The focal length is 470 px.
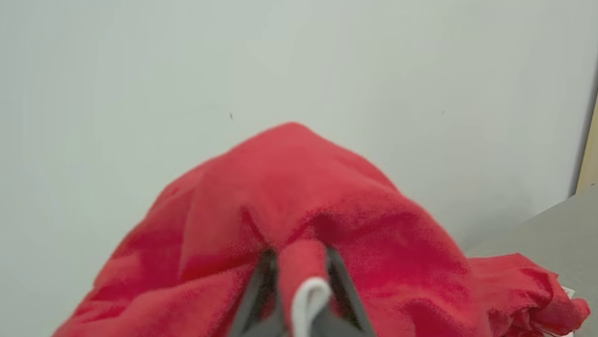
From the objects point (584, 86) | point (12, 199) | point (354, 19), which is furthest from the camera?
point (584, 86)

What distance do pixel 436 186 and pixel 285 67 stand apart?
1.759ft

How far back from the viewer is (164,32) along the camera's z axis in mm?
644

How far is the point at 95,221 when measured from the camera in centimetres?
62.0

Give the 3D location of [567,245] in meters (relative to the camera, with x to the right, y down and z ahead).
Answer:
(0.464, 0.133, 0.804)

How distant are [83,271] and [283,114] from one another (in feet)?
1.292

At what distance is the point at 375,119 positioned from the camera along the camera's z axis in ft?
3.109

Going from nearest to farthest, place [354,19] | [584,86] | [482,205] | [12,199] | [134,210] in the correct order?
[12,199]
[134,210]
[354,19]
[482,205]
[584,86]

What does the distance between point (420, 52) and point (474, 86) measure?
22.9 cm

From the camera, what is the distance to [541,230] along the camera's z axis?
877 mm

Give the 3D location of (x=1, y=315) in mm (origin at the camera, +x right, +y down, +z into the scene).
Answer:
(-371, 182, 557)

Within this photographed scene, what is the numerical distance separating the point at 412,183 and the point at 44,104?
2.488 feet

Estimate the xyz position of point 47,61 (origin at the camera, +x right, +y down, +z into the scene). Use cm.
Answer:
(-29.3, -12.5, 55.8)

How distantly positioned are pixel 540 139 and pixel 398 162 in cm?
66.0

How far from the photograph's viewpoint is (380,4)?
894 mm

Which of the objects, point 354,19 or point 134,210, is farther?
point 354,19

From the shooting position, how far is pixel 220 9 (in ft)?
2.268

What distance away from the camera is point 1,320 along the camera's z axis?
0.557 m

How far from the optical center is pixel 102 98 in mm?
604

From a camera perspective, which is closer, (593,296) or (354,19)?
(593,296)

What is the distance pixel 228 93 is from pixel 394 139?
418 mm

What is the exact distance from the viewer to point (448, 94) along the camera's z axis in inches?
42.65
